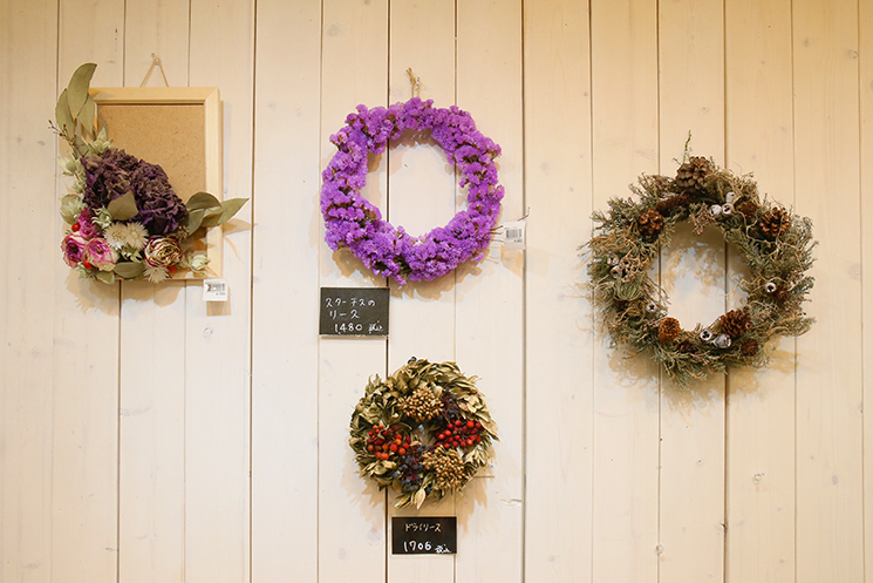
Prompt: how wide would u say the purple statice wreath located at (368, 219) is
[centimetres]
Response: 24.2 centimetres

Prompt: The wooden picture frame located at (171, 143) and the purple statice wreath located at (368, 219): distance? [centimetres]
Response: 29.6 centimetres

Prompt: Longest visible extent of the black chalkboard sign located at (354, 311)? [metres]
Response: 0.092 metres

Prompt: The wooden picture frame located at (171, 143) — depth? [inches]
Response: 34.2 inches

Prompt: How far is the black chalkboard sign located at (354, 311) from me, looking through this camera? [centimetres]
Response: 86.8 centimetres

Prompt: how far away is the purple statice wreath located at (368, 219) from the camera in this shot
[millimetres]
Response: 837 millimetres

